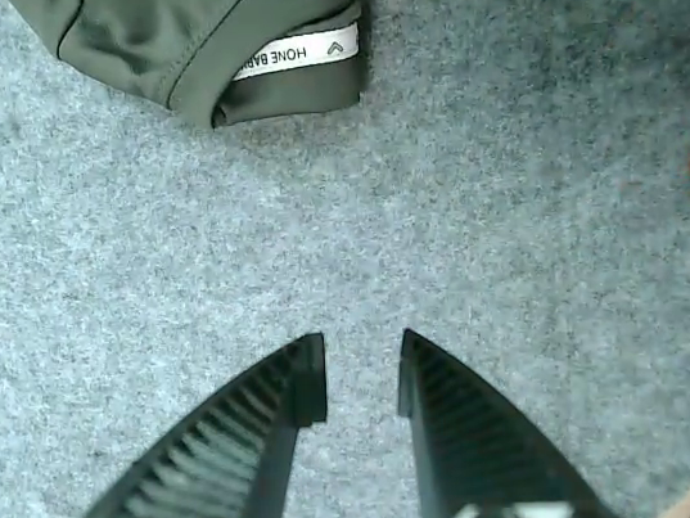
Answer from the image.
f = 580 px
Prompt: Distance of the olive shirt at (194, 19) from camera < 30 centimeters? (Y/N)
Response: Y

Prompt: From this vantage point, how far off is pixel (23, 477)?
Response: approximately 31.2 centimeters

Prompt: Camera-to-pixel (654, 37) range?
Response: approximately 18.8 centimeters

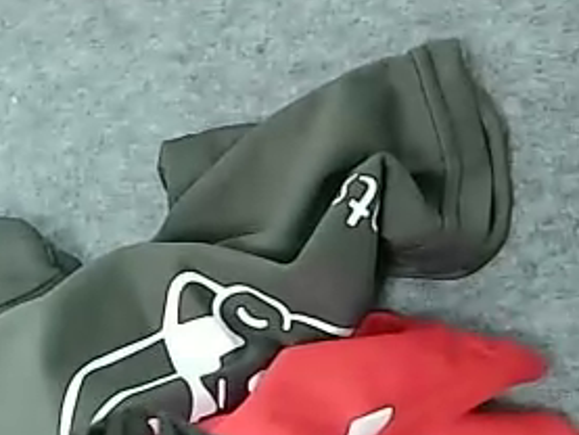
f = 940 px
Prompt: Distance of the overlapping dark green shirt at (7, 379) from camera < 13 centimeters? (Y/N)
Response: N

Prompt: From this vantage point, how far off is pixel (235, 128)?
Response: approximately 38.3 centimeters

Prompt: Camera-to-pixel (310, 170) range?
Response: approximately 34.5 centimeters

